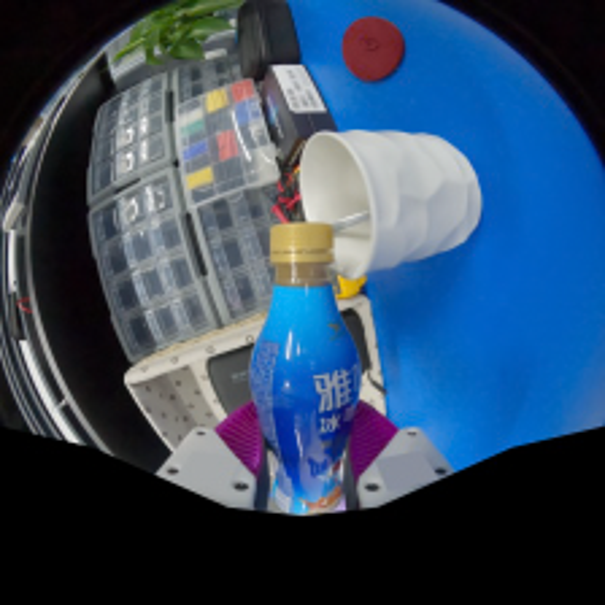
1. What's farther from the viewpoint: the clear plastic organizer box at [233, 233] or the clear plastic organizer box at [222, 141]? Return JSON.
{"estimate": "clear plastic organizer box at [233, 233]"}
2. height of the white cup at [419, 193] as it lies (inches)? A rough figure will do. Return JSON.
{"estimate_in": 4}
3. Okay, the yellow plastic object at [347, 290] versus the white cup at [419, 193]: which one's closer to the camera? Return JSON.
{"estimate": "white cup"}
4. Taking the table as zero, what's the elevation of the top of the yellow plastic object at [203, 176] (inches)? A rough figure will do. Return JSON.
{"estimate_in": 7}
